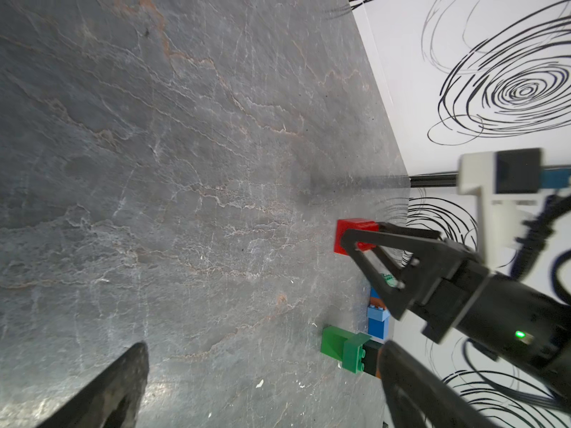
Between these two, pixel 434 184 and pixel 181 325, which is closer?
pixel 181 325

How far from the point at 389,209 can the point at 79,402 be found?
67.1cm

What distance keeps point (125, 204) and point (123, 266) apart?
0.116 ft

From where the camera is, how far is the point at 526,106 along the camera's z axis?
1.904ft

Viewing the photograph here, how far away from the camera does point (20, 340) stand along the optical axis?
0.100 meters

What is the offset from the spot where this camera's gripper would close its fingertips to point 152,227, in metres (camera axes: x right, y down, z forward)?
(-0.078, -0.043, 0.055)

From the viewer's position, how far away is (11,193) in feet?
0.316

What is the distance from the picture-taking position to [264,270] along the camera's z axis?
245mm

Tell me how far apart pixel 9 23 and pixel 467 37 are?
61.8 cm

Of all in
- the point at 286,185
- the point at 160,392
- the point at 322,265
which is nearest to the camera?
the point at 160,392

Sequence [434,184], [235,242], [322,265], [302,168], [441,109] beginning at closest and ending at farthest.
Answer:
[235,242]
[302,168]
[322,265]
[441,109]
[434,184]

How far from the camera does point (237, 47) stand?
0.672 ft

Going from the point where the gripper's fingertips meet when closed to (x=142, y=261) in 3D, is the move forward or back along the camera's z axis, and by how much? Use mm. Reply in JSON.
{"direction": "forward", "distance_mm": 51}

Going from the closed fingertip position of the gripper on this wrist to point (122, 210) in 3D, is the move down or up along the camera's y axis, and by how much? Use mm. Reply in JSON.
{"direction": "up", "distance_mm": 54}

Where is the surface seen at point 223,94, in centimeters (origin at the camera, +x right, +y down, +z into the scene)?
(-5.2, -9.2, 19.4)

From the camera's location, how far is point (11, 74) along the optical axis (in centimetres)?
9.5

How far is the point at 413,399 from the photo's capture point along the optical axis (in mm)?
78

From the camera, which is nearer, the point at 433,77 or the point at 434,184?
the point at 433,77

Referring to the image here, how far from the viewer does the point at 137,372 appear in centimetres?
8.1

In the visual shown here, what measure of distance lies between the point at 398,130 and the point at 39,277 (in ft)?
2.538

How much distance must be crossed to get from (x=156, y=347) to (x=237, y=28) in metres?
0.244

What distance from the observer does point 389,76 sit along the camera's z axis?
0.555 meters

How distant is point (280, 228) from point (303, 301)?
0.106 metres

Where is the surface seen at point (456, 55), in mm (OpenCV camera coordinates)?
(324, -286, 498)

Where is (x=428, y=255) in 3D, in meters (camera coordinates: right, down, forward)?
(0.110, 0.030, 0.199)

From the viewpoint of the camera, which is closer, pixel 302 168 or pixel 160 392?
pixel 160 392

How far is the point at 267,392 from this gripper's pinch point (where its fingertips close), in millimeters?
208
